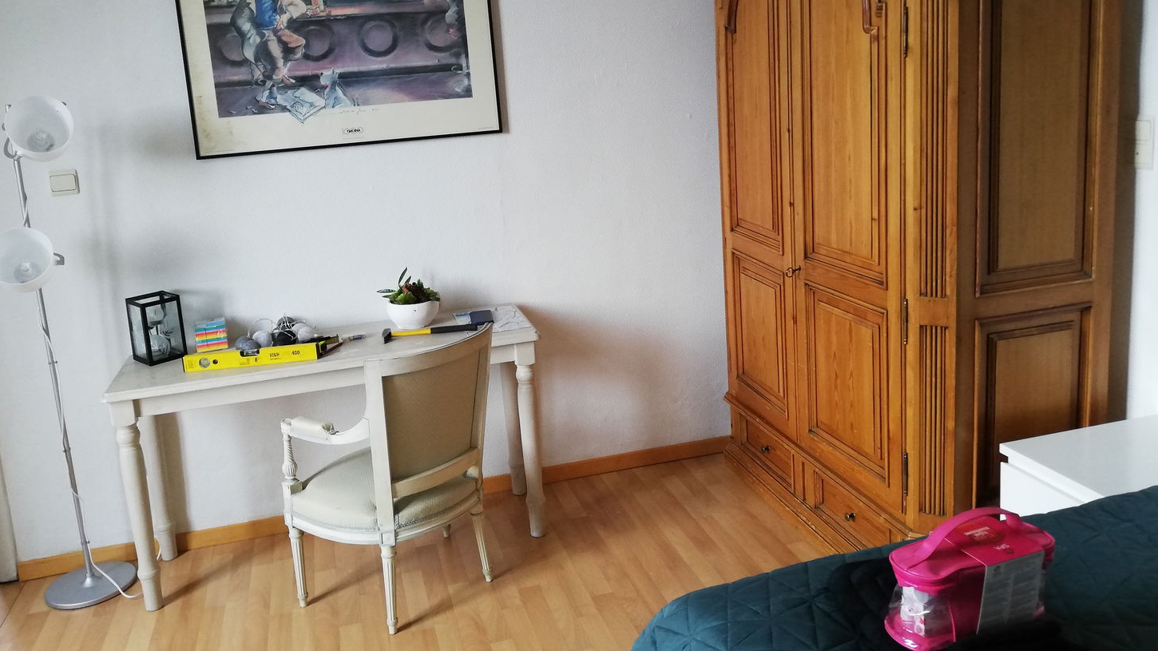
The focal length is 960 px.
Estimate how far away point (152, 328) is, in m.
3.02
